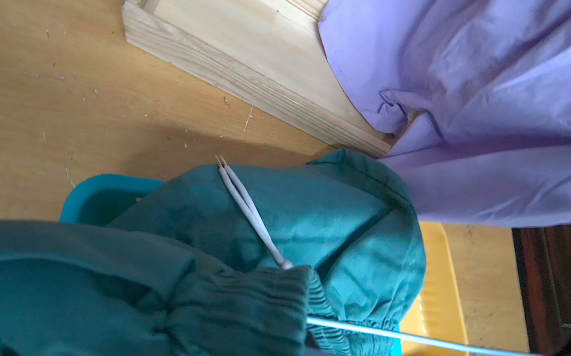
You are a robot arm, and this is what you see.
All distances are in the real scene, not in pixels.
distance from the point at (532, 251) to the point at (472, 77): 51.1 centimetres
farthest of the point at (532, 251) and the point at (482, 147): the point at (532, 251)
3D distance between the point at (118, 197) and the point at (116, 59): 22.1 centimetres
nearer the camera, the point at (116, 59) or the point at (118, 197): the point at (118, 197)
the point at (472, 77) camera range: 35.9 centimetres
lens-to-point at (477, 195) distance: 32.4 centimetres
